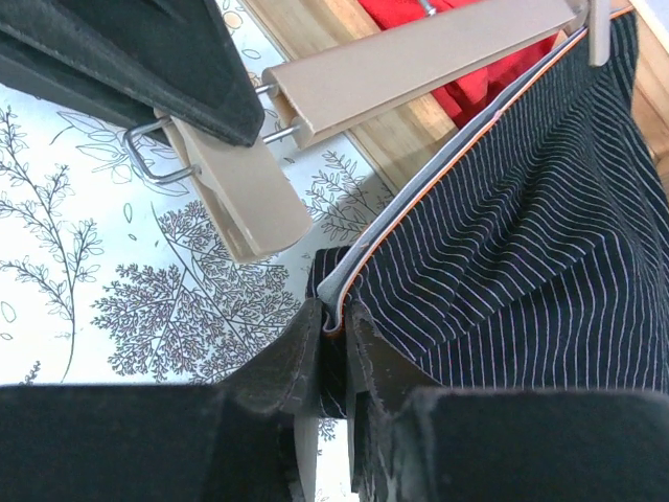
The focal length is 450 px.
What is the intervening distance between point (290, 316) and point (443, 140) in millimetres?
111

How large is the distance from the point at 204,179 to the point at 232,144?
0.01 m

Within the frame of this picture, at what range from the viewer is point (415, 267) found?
18.3 centimetres

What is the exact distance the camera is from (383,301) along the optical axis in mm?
170

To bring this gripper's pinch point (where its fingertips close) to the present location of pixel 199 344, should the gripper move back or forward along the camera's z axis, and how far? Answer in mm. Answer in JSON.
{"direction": "forward", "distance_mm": 49}

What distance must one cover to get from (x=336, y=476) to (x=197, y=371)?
8.0 centimetres

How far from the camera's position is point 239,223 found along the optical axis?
0.420 feet

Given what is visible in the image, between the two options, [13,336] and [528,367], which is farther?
[528,367]

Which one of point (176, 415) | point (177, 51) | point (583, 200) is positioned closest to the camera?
point (176, 415)

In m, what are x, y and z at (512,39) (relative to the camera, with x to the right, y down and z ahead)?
(0.081, -0.097, 0.206)

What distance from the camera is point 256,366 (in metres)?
0.09

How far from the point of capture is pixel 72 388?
1.34 inches

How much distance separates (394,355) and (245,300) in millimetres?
127

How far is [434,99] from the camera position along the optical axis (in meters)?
0.21

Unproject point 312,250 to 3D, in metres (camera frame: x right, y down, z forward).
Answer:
(-0.011, 0.000, 0.230)

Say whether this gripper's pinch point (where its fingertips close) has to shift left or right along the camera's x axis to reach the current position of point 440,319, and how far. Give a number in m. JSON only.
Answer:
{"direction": "right", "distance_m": 0.043}

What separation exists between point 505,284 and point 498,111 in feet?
0.27

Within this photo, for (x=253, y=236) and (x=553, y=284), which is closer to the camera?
(x=253, y=236)

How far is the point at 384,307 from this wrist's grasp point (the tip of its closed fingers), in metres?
0.03

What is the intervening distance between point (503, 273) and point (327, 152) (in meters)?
0.11

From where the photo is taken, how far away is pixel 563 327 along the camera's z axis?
207mm

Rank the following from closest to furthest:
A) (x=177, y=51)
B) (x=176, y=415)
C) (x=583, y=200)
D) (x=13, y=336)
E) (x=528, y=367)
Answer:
(x=176, y=415) < (x=177, y=51) < (x=13, y=336) < (x=528, y=367) < (x=583, y=200)

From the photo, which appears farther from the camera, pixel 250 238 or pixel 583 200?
pixel 583 200

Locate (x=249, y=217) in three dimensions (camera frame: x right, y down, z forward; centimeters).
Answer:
(-2.4, -0.9, 12.7)

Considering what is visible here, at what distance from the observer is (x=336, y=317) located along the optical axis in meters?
0.13

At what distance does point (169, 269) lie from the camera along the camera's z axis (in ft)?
0.66

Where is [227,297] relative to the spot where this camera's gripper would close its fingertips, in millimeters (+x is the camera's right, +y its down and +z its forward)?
(-49, 2, 58)
